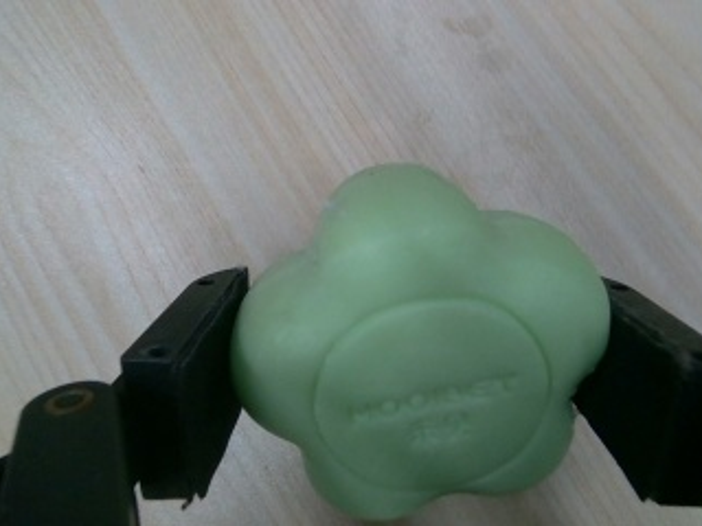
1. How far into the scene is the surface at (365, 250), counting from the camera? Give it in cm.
I'd estimate 6.6 centimetres.
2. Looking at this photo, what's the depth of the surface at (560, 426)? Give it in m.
The depth is 0.071 metres.
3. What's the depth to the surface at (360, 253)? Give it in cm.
Looks like 6.6 centimetres.
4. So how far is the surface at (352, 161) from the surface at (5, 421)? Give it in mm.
About 108 millimetres.
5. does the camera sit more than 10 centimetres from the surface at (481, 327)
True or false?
false
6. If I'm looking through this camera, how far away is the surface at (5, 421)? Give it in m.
Maybe 0.118 metres.
